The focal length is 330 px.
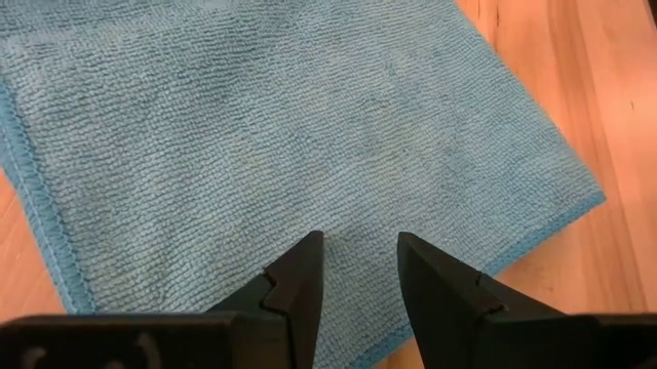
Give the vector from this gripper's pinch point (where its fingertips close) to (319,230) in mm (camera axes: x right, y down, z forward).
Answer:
(-14, -5, 1)

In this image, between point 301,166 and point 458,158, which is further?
point 458,158

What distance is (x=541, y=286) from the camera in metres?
0.137

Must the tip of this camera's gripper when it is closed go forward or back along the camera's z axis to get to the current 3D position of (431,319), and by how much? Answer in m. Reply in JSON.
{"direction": "back", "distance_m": 0.031}

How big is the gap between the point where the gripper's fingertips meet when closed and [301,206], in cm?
2.4

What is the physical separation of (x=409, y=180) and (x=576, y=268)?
89 millimetres

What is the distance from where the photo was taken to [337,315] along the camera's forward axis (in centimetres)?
10.2

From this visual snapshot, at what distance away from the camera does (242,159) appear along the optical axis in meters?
0.109

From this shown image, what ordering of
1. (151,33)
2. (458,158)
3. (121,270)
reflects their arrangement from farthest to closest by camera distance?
(458,158) > (151,33) > (121,270)

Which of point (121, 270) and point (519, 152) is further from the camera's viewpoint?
point (519, 152)

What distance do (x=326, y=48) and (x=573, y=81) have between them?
0.482 feet

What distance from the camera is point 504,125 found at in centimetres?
15.1

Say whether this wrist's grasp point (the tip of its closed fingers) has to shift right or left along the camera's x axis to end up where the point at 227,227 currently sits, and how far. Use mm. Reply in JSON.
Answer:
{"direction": "left", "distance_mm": 42}

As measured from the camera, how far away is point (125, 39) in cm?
11.0

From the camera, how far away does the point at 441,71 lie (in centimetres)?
15.3

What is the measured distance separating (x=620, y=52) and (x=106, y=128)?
28.2 cm

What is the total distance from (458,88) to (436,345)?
11.6 centimetres

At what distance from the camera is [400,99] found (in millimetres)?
141

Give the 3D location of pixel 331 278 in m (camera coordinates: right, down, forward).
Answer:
(0.000, 0.029, 0.105)

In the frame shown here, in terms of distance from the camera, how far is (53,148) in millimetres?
95

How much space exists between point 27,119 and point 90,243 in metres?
0.042

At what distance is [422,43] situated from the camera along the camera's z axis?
0.156 m

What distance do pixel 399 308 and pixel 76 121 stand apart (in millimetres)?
115

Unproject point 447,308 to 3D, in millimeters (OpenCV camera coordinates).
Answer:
(25, 26, 70)

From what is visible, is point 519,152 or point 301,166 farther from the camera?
point 519,152

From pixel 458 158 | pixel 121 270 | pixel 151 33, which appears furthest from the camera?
pixel 458 158

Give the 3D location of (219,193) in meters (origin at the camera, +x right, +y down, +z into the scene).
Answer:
(-0.035, 0.002, 0.103)
